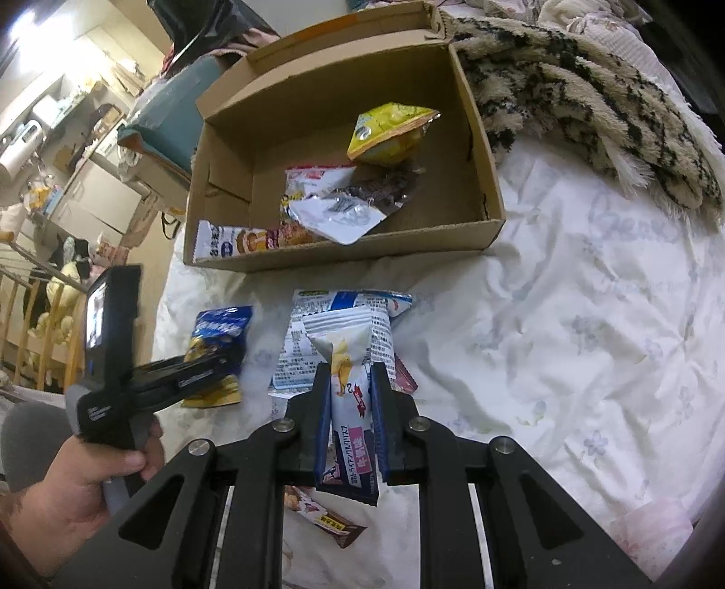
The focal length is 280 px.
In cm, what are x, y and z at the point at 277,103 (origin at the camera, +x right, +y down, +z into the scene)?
(-8.1, -21.6, 24.0)

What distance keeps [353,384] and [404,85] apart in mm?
283

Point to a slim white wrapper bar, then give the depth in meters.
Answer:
[349, 408], 0.108 meters

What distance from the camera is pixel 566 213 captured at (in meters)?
0.189

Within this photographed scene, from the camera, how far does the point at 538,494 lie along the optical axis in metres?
0.044

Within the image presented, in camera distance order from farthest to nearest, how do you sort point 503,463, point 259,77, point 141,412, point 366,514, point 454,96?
point 259,77
point 454,96
point 366,514
point 141,412
point 503,463

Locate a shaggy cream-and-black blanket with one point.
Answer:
[580,100]

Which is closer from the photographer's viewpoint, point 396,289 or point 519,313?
point 519,313

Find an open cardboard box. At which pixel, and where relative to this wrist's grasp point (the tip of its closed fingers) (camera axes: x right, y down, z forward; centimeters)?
(485, 181), offset (9.9, -12.6, 4.9)

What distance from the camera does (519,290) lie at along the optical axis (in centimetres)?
20.2

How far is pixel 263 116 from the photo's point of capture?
261 millimetres

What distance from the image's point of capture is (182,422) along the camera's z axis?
0.922ft

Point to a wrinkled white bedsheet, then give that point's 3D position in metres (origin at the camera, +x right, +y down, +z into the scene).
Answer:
(567, 326), at (0.173, 0.020, 0.174)

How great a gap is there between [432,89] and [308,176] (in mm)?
164

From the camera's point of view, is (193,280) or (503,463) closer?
(503,463)

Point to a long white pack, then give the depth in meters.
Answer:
(231, 243), 0.268 meters

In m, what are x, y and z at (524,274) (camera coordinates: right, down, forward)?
(0.147, -0.023, 0.202)

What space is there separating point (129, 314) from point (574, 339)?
1.072 ft

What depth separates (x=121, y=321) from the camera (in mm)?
137

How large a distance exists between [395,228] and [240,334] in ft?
0.583

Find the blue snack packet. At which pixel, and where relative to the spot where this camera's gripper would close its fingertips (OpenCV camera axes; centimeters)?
(220, 335), offset (-11.9, -0.5, 10.2)

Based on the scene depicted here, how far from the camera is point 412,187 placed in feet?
0.779

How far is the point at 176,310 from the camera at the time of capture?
0.350 metres
